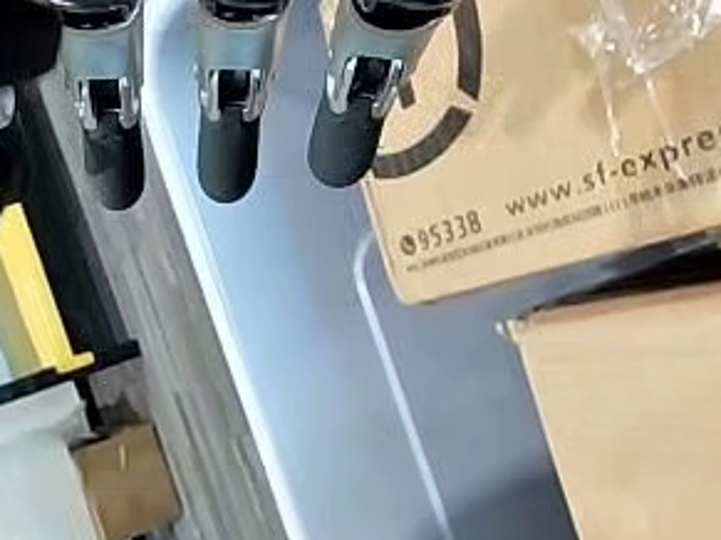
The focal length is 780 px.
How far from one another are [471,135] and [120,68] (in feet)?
0.612

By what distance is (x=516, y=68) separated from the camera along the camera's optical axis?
0.951 ft

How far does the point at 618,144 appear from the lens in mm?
271

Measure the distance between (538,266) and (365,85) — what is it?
17.2 cm

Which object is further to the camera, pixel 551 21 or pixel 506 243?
pixel 506 243

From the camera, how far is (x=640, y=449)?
0.349m

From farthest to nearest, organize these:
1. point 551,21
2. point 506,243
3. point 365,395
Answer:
point 365,395 → point 506,243 → point 551,21

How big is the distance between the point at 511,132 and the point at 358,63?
0.163 metres

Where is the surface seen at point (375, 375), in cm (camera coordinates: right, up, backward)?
(0.7, -5.3, -40.3)

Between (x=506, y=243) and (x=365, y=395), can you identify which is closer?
(x=506, y=243)

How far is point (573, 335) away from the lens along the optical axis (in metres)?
0.356

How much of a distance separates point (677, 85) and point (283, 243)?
18.9 cm

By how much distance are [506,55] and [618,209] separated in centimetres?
6.5

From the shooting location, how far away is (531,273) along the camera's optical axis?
308 millimetres

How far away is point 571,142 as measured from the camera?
282mm

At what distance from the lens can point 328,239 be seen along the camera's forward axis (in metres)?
0.395

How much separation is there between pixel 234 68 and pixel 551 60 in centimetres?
15.7

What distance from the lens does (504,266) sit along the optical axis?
0.315m

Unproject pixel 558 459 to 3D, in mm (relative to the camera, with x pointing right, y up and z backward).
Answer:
(87, -86, -380)

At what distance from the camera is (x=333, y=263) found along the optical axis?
396 millimetres

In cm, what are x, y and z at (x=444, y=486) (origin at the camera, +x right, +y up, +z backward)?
(4.1, -11.1, -41.6)

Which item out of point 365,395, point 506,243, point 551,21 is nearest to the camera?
point 551,21
